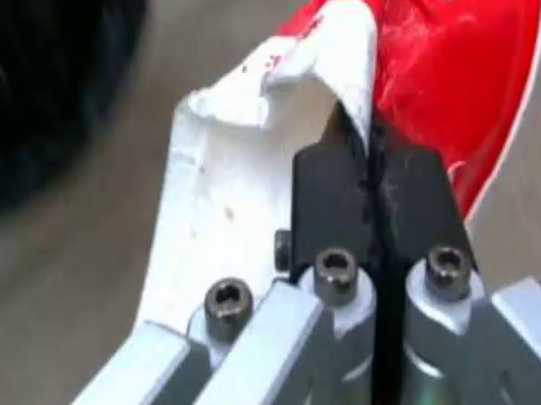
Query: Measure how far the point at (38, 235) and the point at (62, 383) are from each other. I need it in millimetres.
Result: 146 mm
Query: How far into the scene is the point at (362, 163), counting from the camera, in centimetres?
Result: 11.9 cm
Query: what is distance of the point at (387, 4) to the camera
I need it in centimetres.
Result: 14.2 cm
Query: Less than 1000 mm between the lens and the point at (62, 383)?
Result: yes
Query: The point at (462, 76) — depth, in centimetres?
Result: 14.2 cm
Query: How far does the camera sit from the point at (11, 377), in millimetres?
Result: 506 mm
